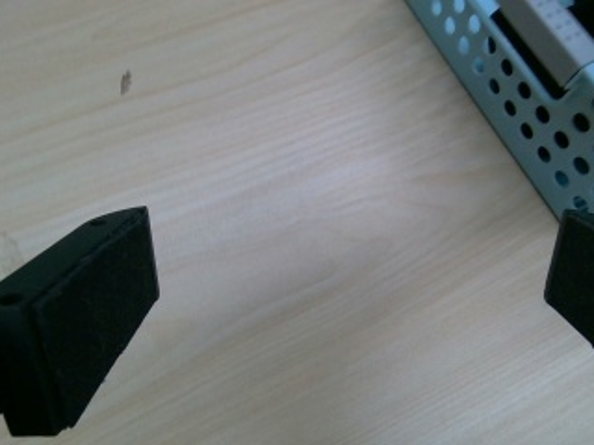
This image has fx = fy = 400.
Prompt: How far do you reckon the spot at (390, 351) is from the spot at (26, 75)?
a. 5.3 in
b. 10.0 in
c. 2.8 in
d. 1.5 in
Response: b. 10.0 in

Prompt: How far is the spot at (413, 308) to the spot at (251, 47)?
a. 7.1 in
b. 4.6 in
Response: a. 7.1 in

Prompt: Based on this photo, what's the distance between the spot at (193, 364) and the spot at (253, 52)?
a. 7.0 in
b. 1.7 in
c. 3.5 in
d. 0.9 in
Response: a. 7.0 in

